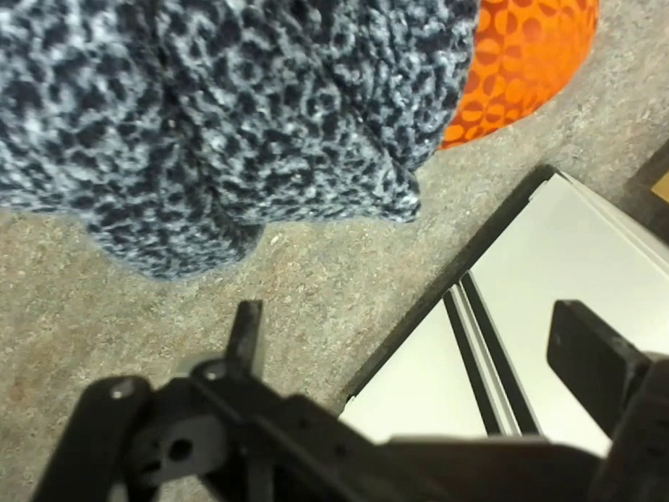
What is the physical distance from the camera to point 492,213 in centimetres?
136.2

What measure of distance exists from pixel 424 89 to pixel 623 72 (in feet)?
3.826

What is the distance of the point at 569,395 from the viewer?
848 millimetres

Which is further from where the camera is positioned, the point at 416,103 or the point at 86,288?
the point at 86,288

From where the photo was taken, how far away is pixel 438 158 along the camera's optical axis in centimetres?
129.9

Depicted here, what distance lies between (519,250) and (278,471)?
1157mm

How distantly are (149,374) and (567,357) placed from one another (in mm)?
1624

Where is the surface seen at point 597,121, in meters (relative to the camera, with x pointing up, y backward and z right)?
(0.298, -1.258, 0.601)

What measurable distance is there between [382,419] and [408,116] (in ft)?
3.865

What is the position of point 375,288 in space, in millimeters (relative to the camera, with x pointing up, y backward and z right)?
(-102, -1458, 109)

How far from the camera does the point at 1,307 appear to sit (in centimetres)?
150.8

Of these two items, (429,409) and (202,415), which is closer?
(202,415)

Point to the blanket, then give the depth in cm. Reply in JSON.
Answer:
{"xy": [213, 126], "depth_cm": 22.7}

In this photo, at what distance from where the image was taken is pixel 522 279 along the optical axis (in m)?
1.115

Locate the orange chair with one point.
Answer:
[523, 58]

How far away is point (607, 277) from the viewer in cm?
91.6

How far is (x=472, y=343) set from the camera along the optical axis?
114.0cm

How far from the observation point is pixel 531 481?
0.089 metres
